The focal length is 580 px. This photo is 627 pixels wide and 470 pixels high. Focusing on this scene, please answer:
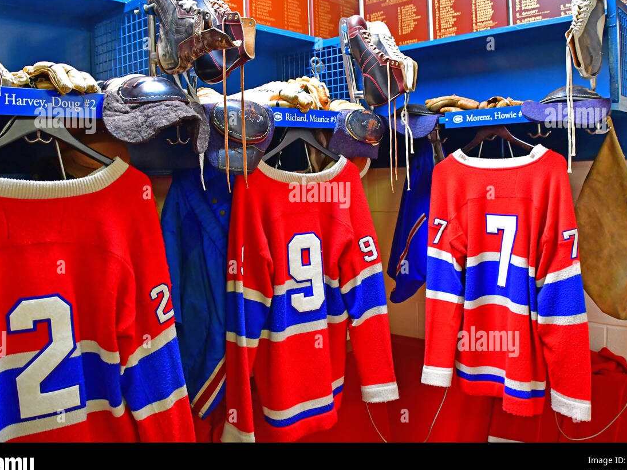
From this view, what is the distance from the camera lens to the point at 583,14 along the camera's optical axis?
5.69 ft

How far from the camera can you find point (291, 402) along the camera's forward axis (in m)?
1.76

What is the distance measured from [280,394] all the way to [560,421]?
1.03 m

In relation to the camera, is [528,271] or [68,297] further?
[528,271]

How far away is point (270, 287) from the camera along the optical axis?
172cm

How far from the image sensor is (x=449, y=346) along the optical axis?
6.39 ft

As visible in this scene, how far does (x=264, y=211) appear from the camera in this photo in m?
1.74

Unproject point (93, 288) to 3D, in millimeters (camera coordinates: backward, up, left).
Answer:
(-1397, -128, 525)

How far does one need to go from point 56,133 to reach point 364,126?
0.93 m

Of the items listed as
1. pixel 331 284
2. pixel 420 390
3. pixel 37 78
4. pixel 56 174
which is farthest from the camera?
pixel 420 390

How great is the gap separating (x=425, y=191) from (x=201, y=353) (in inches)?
40.7

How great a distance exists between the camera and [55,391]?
4.38ft

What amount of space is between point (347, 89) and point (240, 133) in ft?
2.71

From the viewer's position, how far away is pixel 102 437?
1427mm

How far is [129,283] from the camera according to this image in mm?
1417

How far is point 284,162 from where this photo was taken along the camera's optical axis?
2114 millimetres

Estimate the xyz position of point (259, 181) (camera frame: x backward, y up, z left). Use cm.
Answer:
(-173, 16, 16)

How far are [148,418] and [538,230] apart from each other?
1269 mm

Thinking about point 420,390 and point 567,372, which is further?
point 420,390

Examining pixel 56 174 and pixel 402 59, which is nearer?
pixel 56 174

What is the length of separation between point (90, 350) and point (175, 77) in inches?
28.8

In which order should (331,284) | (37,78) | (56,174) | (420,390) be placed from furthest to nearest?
(420,390), (331,284), (56,174), (37,78)
